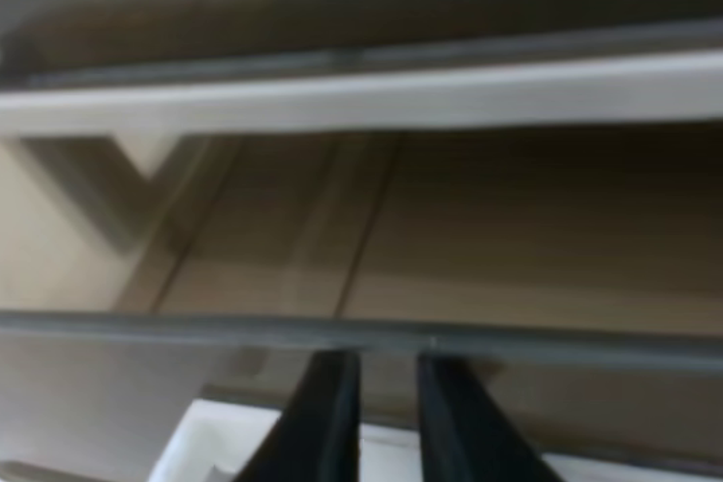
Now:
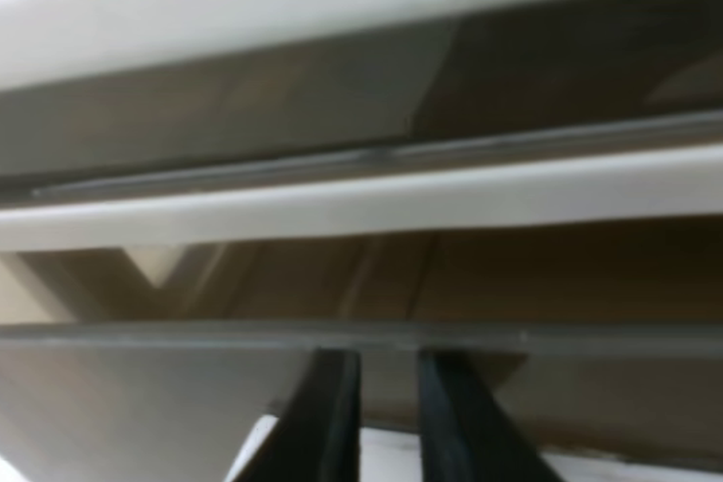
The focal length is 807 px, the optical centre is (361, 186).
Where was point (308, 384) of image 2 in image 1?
on the gripper
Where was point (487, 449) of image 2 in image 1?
on the gripper
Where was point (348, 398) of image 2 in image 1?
on the gripper
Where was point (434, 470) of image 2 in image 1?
on the gripper
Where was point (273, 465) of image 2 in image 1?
on the gripper
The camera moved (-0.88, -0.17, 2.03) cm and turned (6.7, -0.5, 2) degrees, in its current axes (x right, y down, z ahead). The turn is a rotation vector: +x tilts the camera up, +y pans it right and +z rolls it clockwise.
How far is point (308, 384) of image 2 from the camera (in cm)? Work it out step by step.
Match in image 1: it moves with the camera, so can't triangulate
Depth ≈ 10.3 cm
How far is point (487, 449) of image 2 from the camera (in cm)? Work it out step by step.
Match in image 1: it moves with the camera, so can't triangulate
Depth ≈ 8.6 cm
